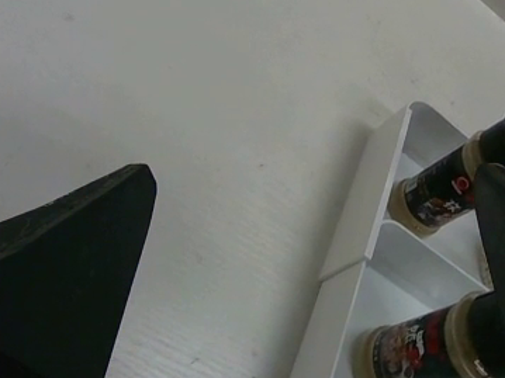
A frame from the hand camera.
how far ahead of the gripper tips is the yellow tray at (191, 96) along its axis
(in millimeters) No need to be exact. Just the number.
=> not in view
Can you see the tray?
=> yes
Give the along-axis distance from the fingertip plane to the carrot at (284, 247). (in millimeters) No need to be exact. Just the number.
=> can't see any carrot
